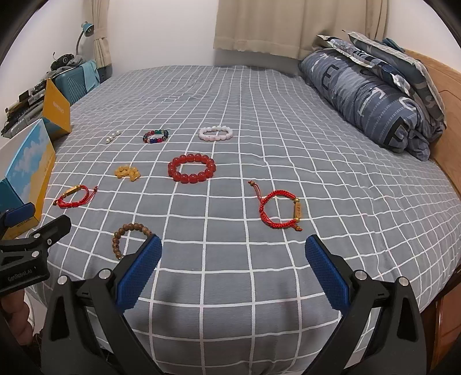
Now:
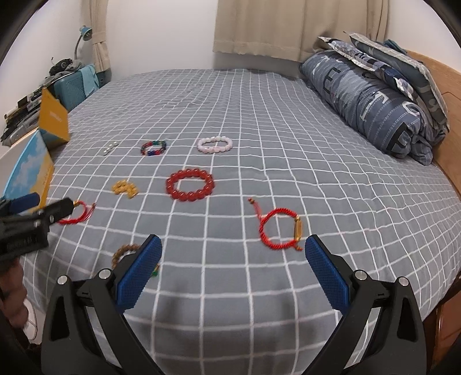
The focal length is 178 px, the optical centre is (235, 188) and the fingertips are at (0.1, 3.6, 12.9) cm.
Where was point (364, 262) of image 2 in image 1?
[363, 244]
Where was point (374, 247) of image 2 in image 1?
[372, 231]
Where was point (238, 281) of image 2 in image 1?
[239, 259]
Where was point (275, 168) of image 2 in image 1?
[274, 156]
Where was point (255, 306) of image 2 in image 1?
[256, 283]
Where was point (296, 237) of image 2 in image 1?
[295, 218]
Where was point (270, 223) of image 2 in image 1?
[269, 204]
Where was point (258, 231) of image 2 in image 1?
[258, 211]
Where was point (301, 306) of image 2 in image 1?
[302, 284]
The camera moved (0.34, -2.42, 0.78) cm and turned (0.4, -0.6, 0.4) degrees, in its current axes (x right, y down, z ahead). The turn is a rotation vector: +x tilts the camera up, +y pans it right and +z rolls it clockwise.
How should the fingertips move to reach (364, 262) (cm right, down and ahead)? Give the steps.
Match in image 1: (363, 244)
Lens distortion: too large to triangulate
Depth by eye ~ 18.9 cm
Right of the camera ~ 18.6 cm
Down from the camera ~ 10.7 cm
From the fingertips = (right, down, depth) - fingertips = (18.6, 10.7, 18.9) - (0.1, 3.6, 12.9) = (18.5, 7.1, 6.0) cm
Between the fingers? no
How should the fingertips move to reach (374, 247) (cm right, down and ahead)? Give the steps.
Match in image 1: (372, 231)
Lens distortion: too large to triangulate
Depth by eye ~ 20.6 cm
Right of the camera ~ 22.0 cm
Down from the camera ~ 9.5 cm
From the fingertips = (right, down, depth) - fingertips = (22.0, 9.5, 20.6) - (0.1, 3.6, 12.9) = (21.9, 5.9, 7.7) cm
Between the fingers? no
